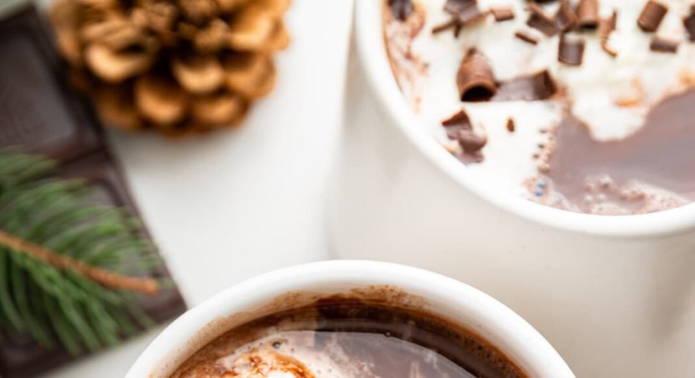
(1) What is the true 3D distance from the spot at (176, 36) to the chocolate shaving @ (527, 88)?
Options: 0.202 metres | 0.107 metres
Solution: 0.107 metres
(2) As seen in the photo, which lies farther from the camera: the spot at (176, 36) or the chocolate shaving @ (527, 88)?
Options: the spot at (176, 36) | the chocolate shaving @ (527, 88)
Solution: the spot at (176, 36)
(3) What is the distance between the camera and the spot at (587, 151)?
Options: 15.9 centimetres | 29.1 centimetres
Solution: 29.1 centimetres
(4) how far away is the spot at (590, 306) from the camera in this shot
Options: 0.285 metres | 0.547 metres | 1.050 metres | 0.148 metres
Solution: 0.285 metres
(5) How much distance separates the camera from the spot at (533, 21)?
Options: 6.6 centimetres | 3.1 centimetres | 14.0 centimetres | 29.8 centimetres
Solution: 29.8 centimetres
